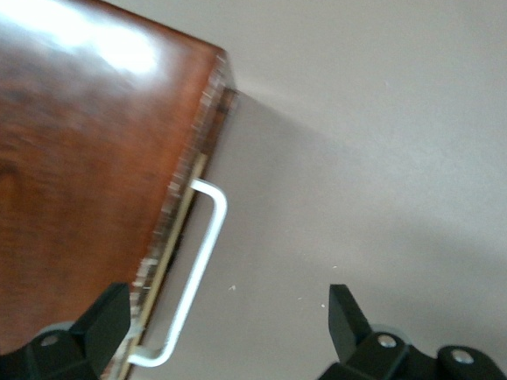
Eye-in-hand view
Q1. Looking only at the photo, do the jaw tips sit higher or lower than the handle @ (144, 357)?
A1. Higher

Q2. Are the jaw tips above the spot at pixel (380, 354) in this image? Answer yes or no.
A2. Yes

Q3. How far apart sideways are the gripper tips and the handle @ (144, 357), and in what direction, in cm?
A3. Left 7.9 centimetres

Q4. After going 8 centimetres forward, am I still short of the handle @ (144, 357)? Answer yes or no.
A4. Yes

